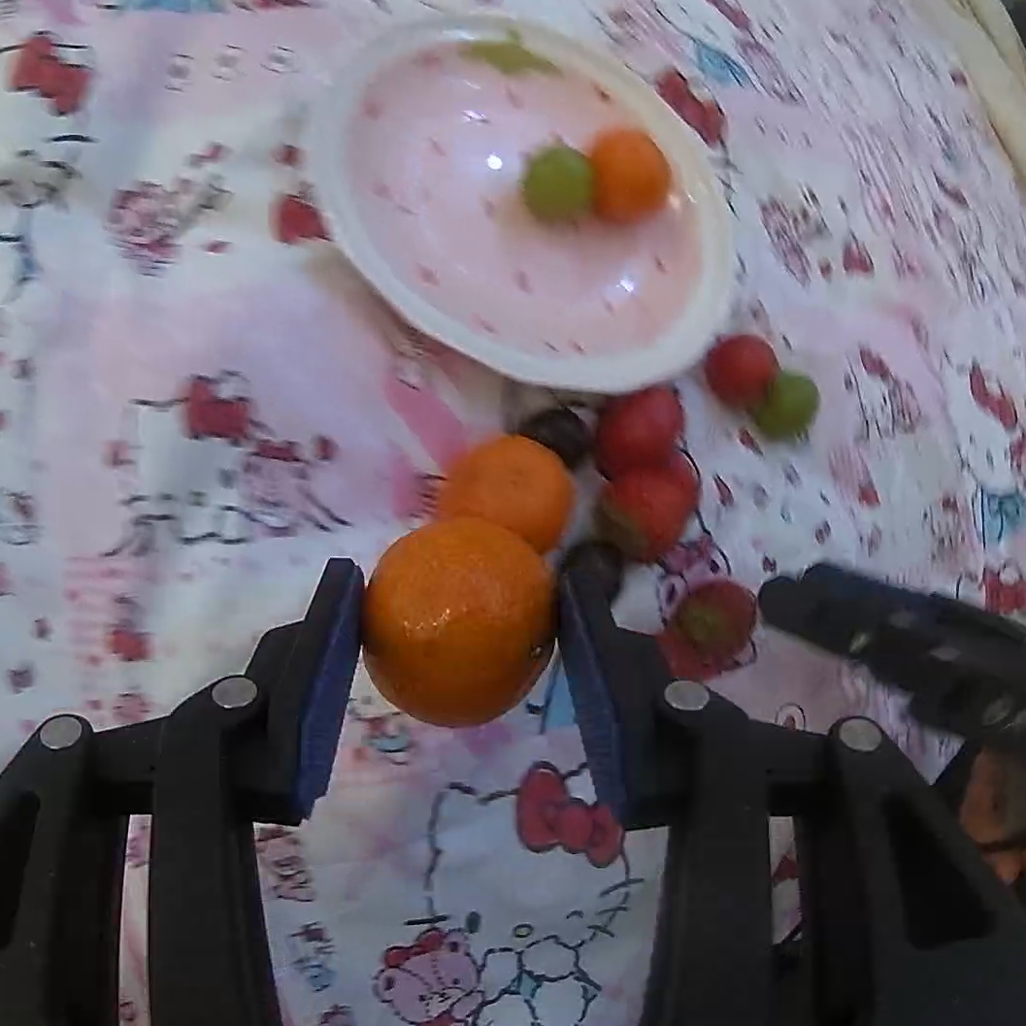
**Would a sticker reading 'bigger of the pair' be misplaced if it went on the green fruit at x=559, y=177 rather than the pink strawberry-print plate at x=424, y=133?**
Yes.

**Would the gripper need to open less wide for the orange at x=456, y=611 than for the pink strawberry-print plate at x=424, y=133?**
Yes.

